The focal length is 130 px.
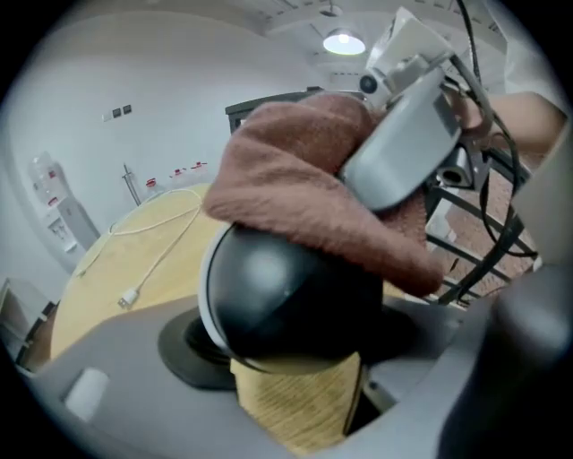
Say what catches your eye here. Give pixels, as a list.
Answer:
- cloth (304, 198)

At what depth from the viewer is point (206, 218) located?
224 millimetres

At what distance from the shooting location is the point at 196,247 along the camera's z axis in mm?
170

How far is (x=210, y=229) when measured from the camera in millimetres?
203
